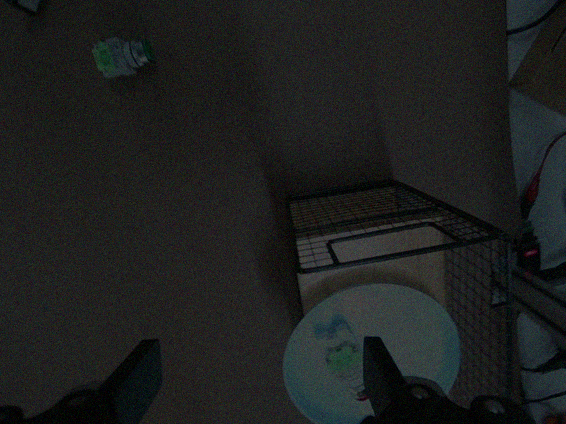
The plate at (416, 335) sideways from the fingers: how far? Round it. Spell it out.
Fifteen centimetres to the right.
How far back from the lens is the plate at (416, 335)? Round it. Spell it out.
Thirty-seven centimetres.
